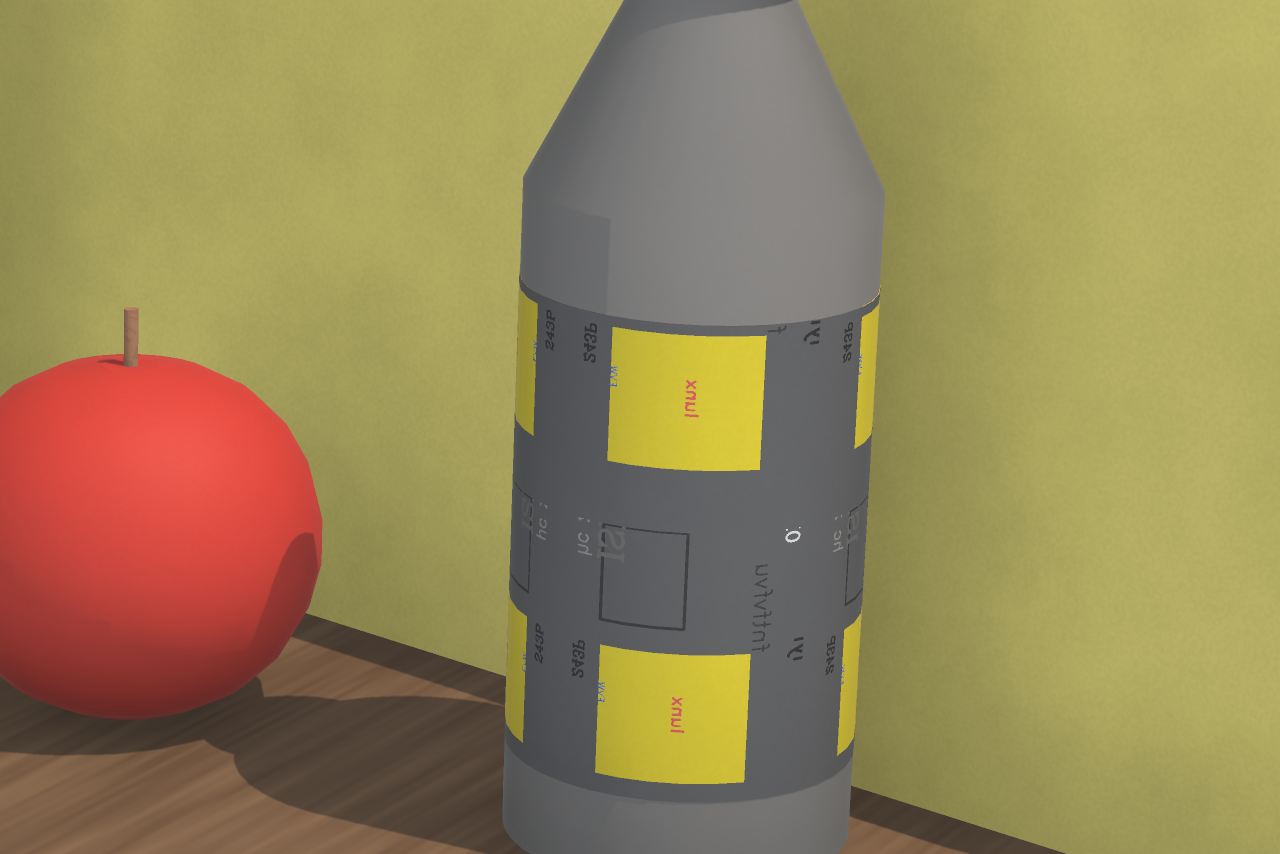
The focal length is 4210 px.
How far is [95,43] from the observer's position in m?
0.807

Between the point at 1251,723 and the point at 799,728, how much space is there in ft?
0.237

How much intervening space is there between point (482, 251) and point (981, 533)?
114 mm

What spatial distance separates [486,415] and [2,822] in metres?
0.123

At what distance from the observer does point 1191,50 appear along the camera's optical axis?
65.4cm

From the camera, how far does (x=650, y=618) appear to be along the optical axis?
666 millimetres

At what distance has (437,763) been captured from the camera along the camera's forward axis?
728mm

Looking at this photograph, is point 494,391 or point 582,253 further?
point 494,391

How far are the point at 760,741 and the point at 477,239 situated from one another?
0.415 ft

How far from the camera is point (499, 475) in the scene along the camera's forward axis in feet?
2.503

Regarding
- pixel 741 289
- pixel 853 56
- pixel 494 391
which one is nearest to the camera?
pixel 741 289

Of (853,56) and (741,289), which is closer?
(741,289)

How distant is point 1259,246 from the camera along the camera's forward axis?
653 millimetres

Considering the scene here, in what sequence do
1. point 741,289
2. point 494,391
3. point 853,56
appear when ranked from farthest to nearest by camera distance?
point 494,391
point 853,56
point 741,289

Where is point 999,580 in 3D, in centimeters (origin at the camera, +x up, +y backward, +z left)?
(-2.5, -69.7, -6.0)

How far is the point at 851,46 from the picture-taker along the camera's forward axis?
69.5 centimetres

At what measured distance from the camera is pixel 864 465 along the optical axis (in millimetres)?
679

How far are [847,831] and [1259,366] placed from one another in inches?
4.25

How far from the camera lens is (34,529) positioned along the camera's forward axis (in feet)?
2.332

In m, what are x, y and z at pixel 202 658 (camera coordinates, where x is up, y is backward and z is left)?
(-0.040, -0.720, 0.075)

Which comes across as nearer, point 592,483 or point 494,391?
point 592,483

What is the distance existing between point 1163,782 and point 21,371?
0.880ft

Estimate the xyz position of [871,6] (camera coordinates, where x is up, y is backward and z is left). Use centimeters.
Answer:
(6.9, -69.0, -3.8)
